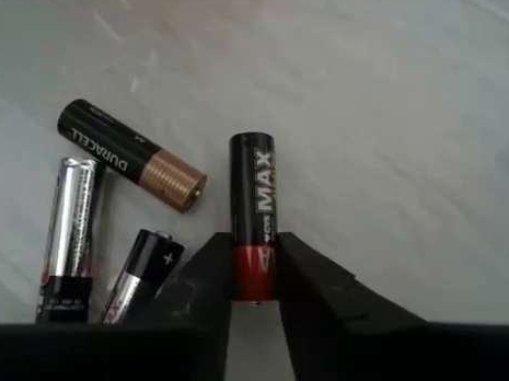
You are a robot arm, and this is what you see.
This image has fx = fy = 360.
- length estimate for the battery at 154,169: 4.9 cm
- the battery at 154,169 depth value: 10.2 cm
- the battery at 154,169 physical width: 1.3 cm
